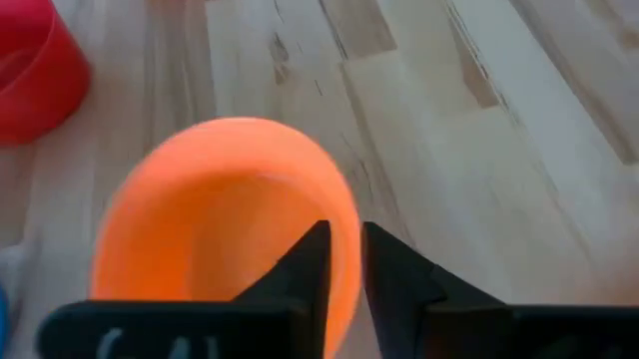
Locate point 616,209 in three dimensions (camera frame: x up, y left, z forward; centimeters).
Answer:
(-1.2, -14.0, 15.2)

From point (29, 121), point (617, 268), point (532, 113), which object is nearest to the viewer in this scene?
point (617, 268)

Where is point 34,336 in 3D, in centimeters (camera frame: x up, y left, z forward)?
(-7.4, 13.9, 15.6)

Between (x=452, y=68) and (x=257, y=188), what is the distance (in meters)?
0.14

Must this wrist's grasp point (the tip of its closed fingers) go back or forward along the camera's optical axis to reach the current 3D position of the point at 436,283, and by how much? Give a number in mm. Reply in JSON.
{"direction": "back", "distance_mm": 44}

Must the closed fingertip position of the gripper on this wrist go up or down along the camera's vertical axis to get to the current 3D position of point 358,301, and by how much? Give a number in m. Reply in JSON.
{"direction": "down", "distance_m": 0.035}

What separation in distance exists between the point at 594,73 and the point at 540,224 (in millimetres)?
101

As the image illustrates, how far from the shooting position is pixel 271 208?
5.17 inches

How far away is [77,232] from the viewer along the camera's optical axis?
17.5 cm

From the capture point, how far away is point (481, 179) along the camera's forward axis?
0.16 meters

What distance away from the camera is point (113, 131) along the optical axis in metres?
0.20

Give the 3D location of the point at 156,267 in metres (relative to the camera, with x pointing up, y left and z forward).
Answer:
(-0.032, 0.063, 0.123)

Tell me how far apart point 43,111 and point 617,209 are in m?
0.32

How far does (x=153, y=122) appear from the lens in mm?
199

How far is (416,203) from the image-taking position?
0.16m

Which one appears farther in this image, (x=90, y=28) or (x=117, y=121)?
(x=90, y=28)

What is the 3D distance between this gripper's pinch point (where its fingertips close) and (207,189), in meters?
0.06

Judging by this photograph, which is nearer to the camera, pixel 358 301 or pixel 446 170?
pixel 358 301

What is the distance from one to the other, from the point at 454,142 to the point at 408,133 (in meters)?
0.03

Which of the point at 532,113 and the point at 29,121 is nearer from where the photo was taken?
the point at 532,113

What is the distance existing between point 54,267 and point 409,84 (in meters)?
0.22

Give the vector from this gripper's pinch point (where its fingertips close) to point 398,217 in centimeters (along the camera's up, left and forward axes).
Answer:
(0.2, -2.8, 5.1)

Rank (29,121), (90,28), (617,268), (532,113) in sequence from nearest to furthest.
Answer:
(617,268), (532,113), (29,121), (90,28)

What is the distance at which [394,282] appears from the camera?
0.238ft

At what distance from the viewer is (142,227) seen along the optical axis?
4.78 inches

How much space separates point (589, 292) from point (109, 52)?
315 mm

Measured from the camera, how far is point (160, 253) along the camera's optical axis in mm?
125
